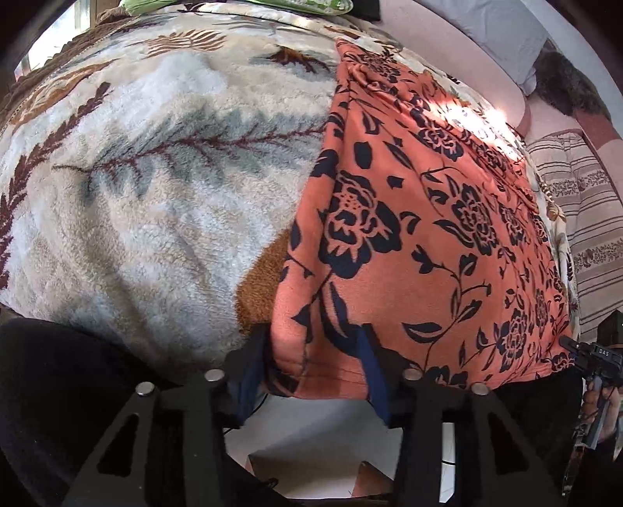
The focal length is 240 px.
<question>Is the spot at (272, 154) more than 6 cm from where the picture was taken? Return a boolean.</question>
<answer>True</answer>
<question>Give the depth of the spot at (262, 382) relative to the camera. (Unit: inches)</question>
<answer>Roughly 4.4 in.</answer>
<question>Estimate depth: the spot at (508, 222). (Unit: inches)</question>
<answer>About 8.4 in from the camera.</answer>
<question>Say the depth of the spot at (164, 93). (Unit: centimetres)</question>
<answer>The camera is 11.6 cm from the spot at (164, 93).</answer>
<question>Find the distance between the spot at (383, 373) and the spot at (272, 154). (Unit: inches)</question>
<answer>Somewhere around 5.2 in.</answer>
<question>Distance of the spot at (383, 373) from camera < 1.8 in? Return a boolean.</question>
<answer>False</answer>
